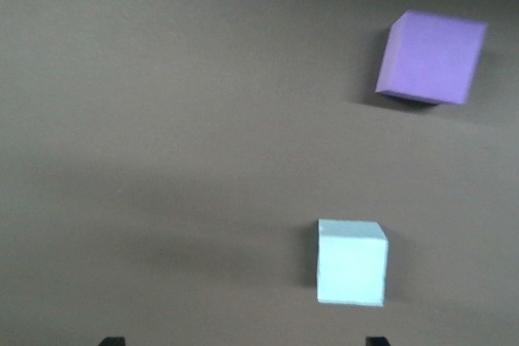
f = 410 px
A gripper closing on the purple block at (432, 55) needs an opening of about 7 centimetres.
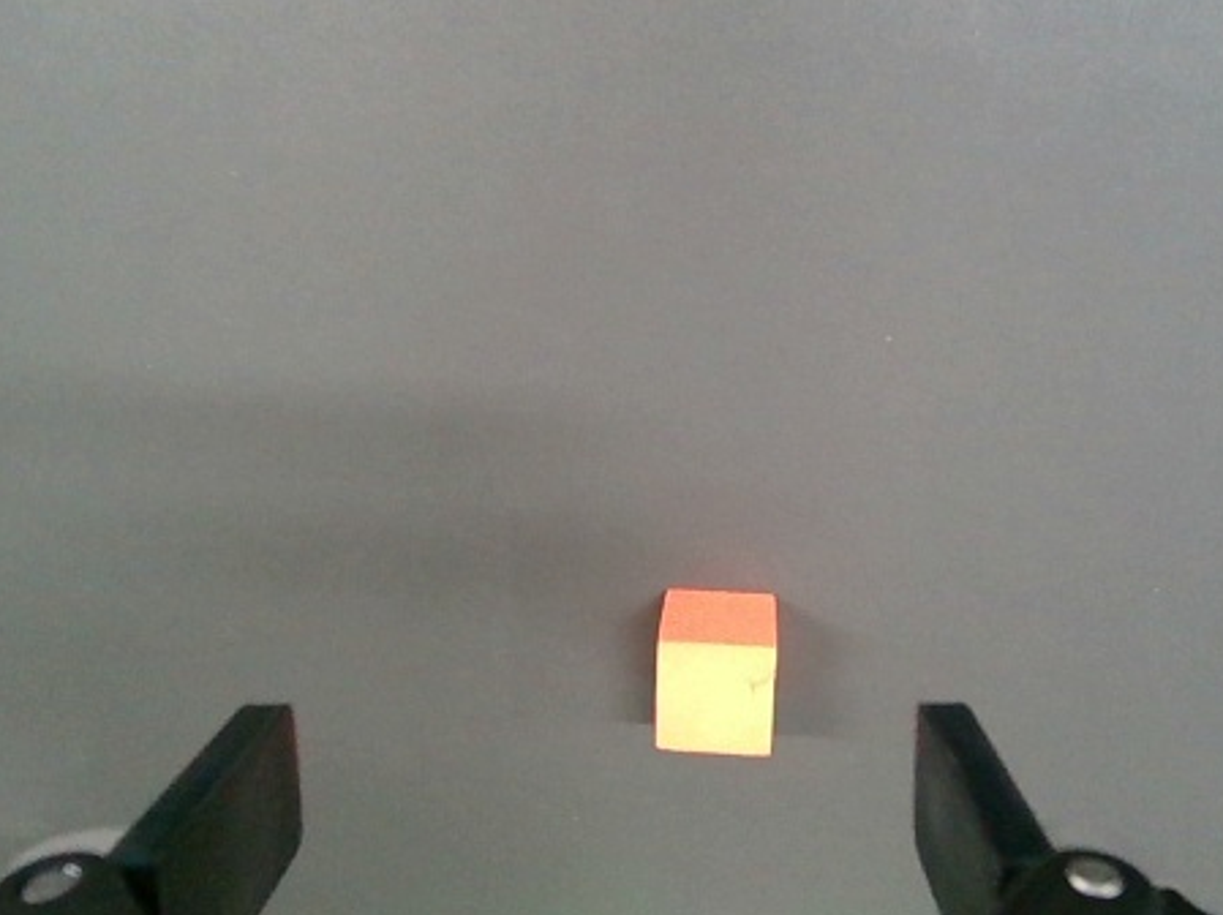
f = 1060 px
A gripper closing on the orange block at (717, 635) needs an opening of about 6 centimetres.
